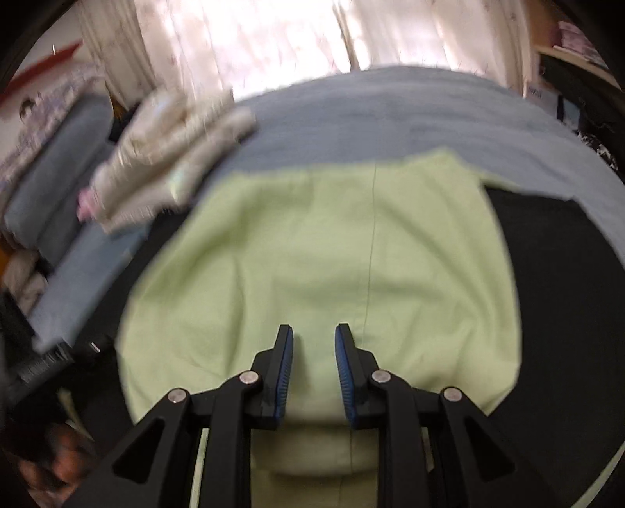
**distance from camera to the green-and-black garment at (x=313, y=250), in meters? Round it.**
0.15 m.

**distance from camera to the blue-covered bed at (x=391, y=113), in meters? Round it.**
0.34 m.

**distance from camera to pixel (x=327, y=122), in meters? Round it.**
0.36 m.

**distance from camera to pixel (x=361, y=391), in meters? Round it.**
0.07 m.

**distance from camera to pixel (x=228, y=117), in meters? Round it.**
0.37 m.

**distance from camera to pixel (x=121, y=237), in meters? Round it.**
0.35 m.

